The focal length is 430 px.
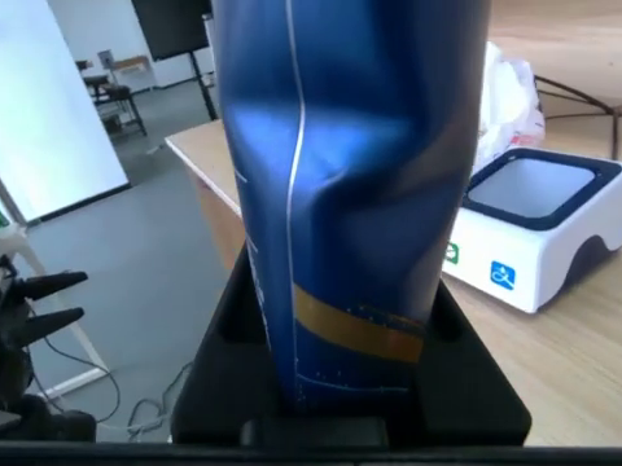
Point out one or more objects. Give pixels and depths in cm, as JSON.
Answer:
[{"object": "tube", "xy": [350, 194], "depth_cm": 5.0}]

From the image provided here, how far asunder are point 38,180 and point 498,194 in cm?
379.8

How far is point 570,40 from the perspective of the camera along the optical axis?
0.601 m

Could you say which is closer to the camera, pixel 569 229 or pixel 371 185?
pixel 371 185

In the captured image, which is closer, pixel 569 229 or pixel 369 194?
pixel 369 194

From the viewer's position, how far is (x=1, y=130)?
10.153 ft

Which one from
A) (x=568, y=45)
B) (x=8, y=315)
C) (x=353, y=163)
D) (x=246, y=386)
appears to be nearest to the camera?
(x=353, y=163)

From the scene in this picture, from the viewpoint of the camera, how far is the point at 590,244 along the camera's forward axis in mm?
294

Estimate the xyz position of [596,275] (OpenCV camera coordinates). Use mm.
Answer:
(206, 30, 312)

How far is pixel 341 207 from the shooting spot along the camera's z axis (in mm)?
50

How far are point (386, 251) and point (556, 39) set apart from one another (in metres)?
0.716

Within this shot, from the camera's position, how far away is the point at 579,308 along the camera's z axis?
28.8 centimetres

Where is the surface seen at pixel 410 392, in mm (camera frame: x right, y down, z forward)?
(16, 27, 71)

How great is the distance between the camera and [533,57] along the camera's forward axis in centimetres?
66.2

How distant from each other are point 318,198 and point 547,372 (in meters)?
0.260

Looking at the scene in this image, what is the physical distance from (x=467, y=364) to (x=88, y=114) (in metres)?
3.898

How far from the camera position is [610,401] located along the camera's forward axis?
22.9 cm

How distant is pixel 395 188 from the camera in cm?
5.0
